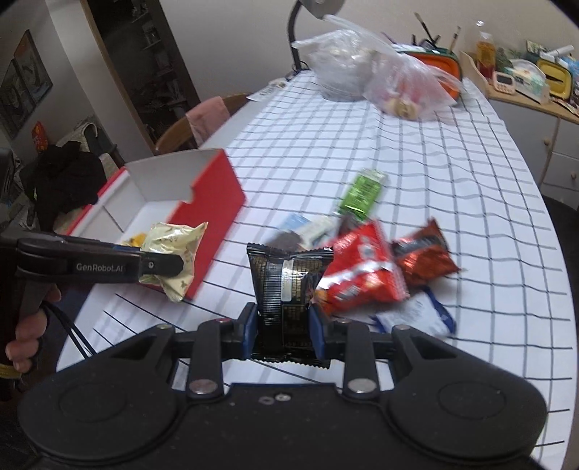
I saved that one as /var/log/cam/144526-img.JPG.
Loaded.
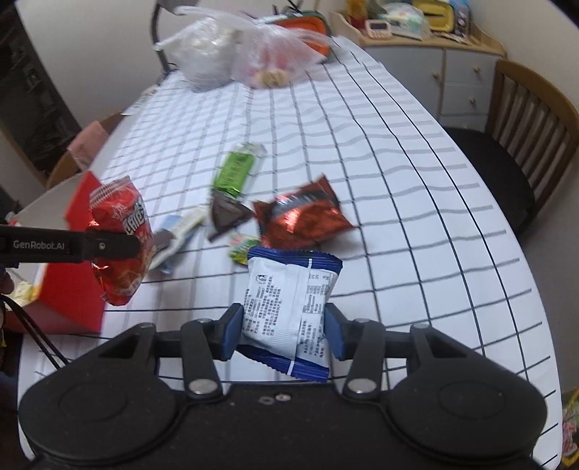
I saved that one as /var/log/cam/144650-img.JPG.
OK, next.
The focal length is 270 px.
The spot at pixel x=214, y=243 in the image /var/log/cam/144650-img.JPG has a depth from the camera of 31.8 cm.
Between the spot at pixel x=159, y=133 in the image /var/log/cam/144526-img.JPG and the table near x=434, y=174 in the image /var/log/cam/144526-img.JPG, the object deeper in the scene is the spot at pixel x=159, y=133 in the image /var/log/cam/144526-img.JPG.
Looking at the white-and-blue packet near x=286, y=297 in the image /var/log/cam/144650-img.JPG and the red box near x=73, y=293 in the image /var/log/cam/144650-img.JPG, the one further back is the red box.
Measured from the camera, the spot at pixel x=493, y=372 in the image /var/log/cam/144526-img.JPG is 5.0 cm away.
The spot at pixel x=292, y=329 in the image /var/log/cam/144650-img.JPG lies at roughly 12.5 cm from the camera.
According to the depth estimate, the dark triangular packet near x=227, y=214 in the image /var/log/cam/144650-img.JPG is 30.9 cm from the camera.
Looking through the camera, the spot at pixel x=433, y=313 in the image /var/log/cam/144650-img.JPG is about 21.6 cm away.
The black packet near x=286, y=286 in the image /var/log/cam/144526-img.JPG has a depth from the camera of 13.5 cm.
